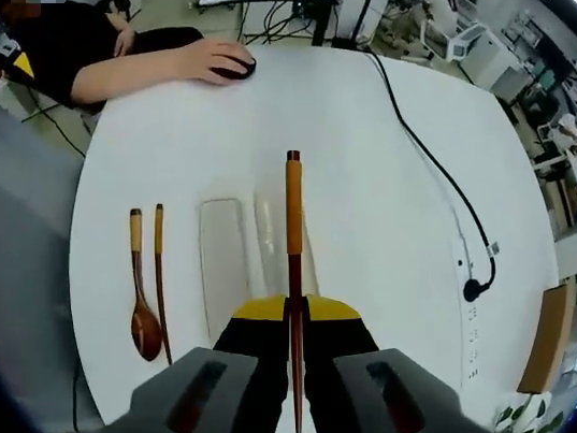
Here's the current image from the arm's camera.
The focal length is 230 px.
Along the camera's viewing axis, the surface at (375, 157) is 0.316m out.
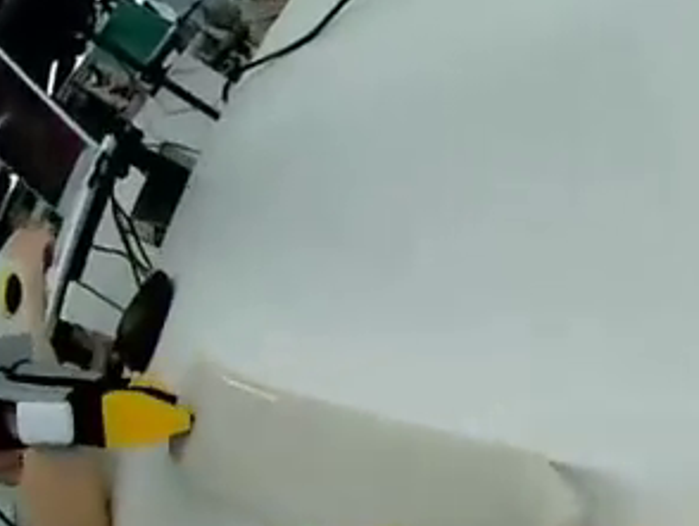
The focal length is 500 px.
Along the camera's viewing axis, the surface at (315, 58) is 0.443m out.
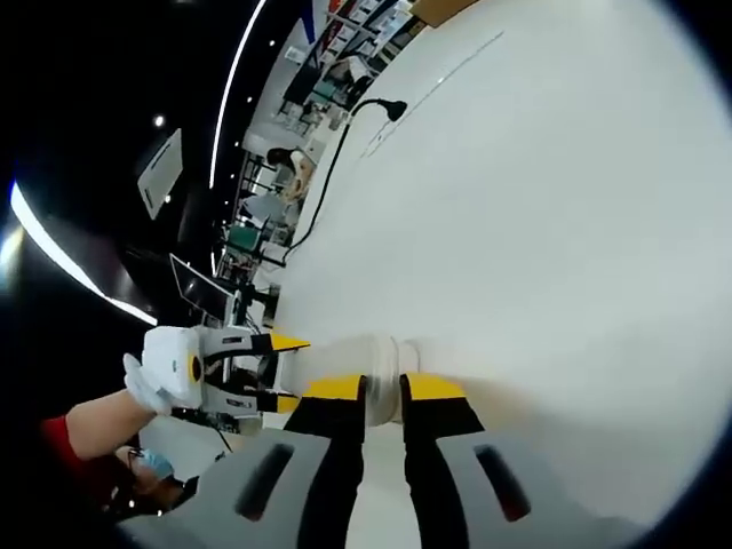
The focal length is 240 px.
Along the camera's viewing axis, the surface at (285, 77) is 4.157m out.
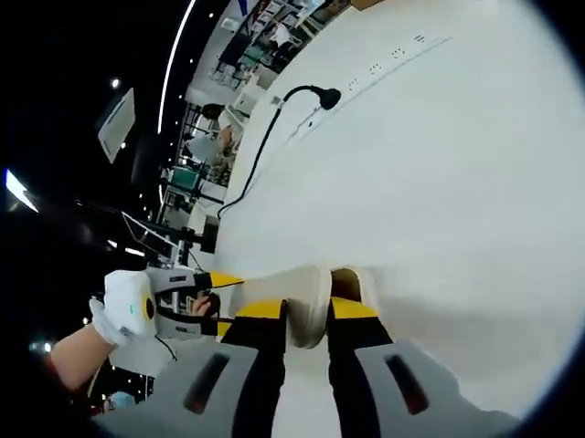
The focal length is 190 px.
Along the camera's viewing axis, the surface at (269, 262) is 0.277m out.
